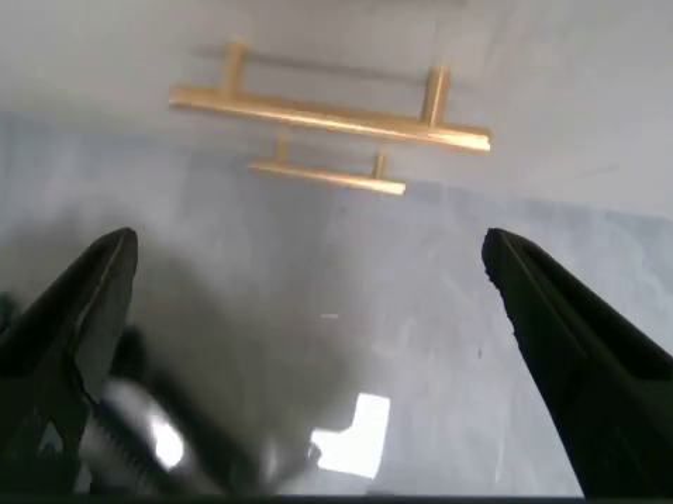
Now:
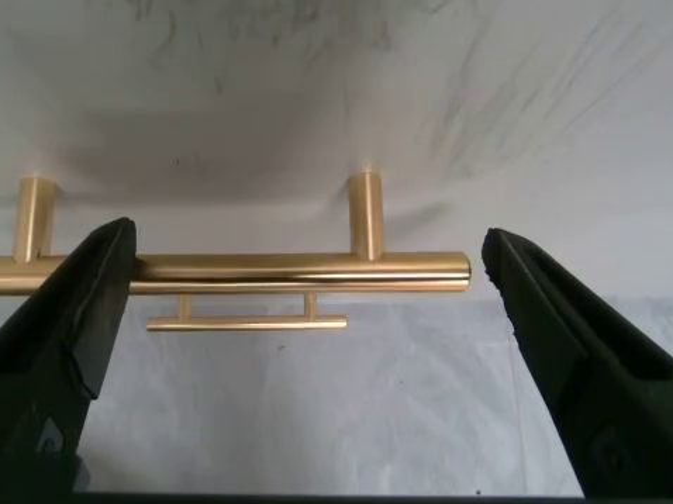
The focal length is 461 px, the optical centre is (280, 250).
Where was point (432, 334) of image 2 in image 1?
[475, 221]
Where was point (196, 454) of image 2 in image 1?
[260, 280]
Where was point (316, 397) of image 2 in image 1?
[364, 254]
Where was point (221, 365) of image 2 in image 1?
[292, 214]
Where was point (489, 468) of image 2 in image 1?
[494, 337]
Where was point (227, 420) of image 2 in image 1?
[289, 259]
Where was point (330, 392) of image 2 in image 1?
[376, 252]
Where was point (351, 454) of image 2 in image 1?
[383, 303]
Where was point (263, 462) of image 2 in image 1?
[312, 296]
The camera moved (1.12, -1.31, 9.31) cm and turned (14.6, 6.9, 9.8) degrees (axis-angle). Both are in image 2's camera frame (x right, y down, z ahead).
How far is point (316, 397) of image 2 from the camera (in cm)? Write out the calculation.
Same point in image 1: (364, 254)
Lens distortion: small
Corrected for the turn = (364, 254) rotated by (-14.6, -6.9, -9.8) degrees = (319, 363)
Disparity in y = 363 − 397 = -34 px
Pixels from centre = 363 − 250 = 113 px
Depth = (focal length × move down − pixels from centre × move ahead) ÷ disparity = (461 × (-1.31) − 113 × 9.31) ÷ (-34) = (-603.91 − 1052.03) ÷ (-34) = -1655.94 ÷ (-34) = 48.7 cm
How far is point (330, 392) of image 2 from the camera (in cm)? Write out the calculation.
Same point in image 1: (376, 252)
Lens distortion: small
Corrected for the turn = (376, 252) rotated by (-14.6, -6.9, -9.8) degrees = (330, 359)
Disparity in y = 359 − 392 = -33 px
Pixels from centre = 359 − 250 = 109 px
Depth = (focal length × move down − pixels from centre × move ahead) ÷ disparity = (461 × (-1.31) − 109 × 9.31) ÷ (-33) = (-603.91 − 1014.79) ÷ (-33) = -1618.7 ÷ (-33) = 49.1 cm
